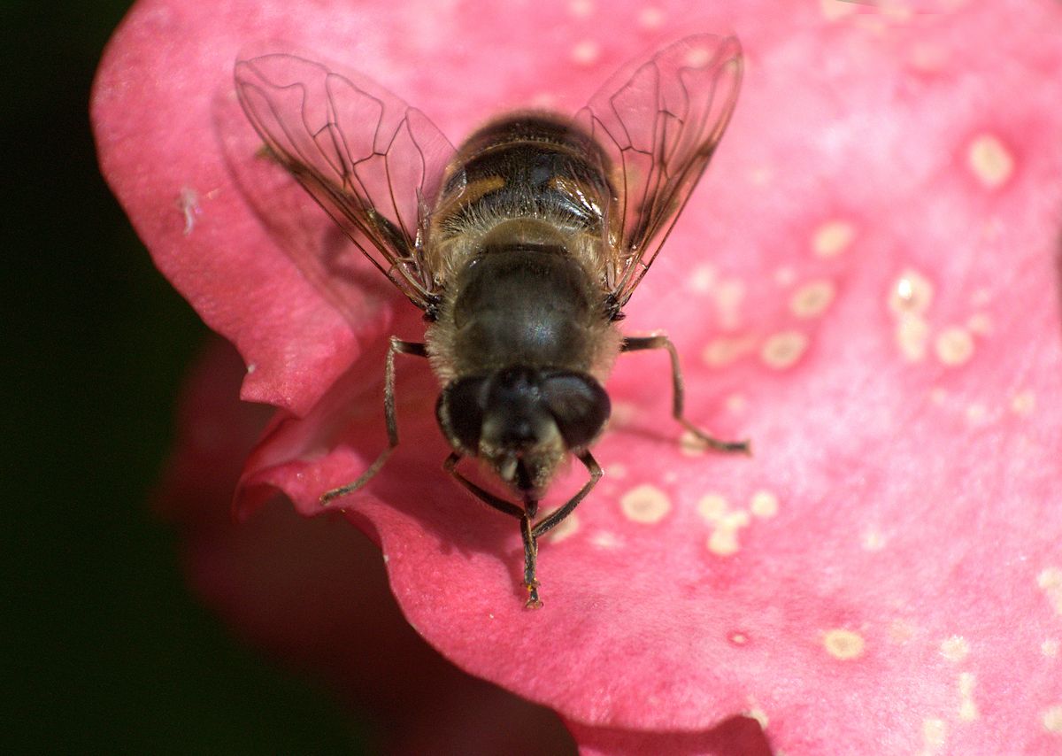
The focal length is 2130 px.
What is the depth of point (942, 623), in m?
0.055
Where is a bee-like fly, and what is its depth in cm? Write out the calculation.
Position in the image: (508, 243)
Endpoints: (363, 78), (601, 473)
Size in the image = √((601 - 363)² + (473 - 78)²) = 461 px
True size ≈ 1.2 cm
Distance = focal length × true size / size in the image = 2130 × 1.2 / 461 = 5.5 cm
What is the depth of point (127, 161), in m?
0.056
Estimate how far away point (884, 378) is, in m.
0.060
